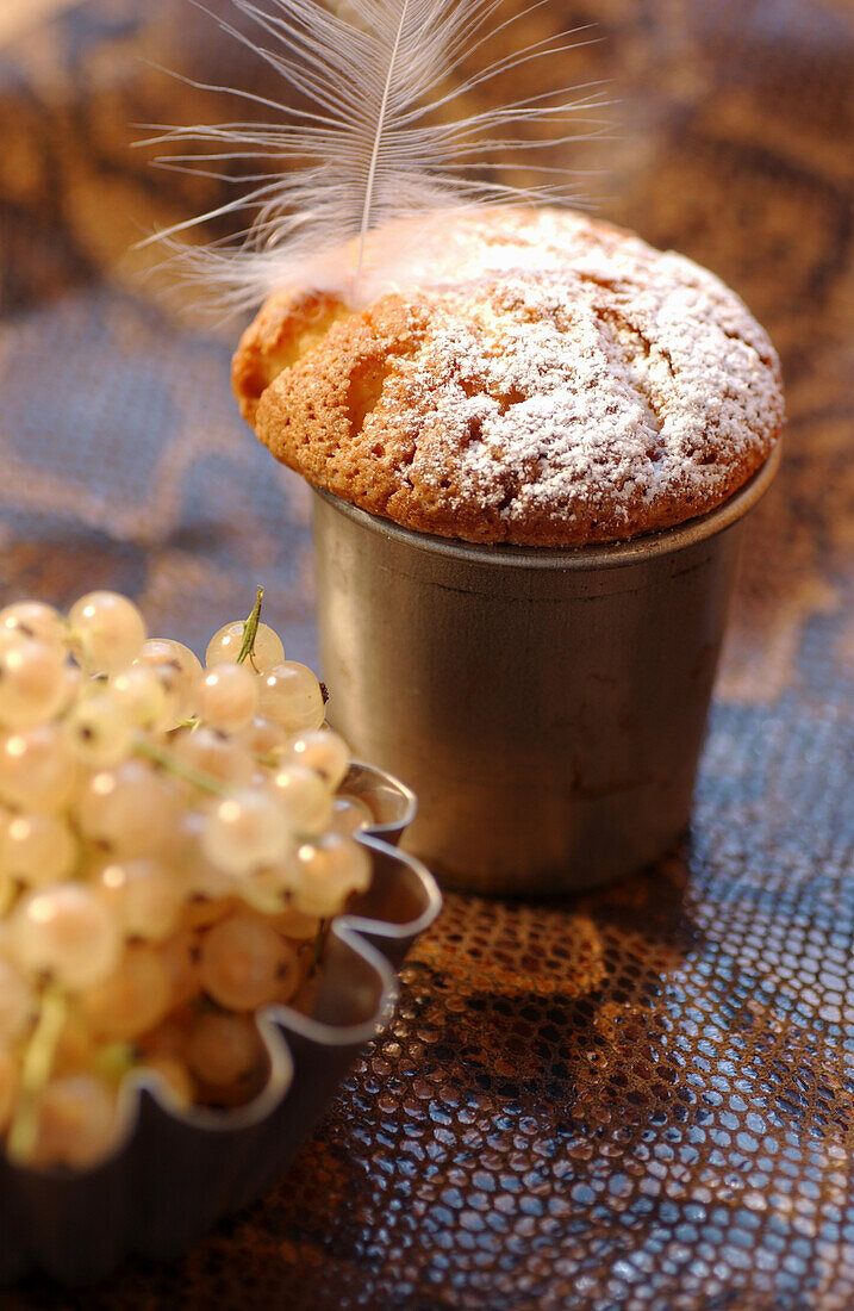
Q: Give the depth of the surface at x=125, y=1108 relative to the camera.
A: 6.8 inches
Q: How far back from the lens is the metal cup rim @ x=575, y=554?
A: 8.8 inches
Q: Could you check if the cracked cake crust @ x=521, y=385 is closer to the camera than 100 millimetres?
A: nope
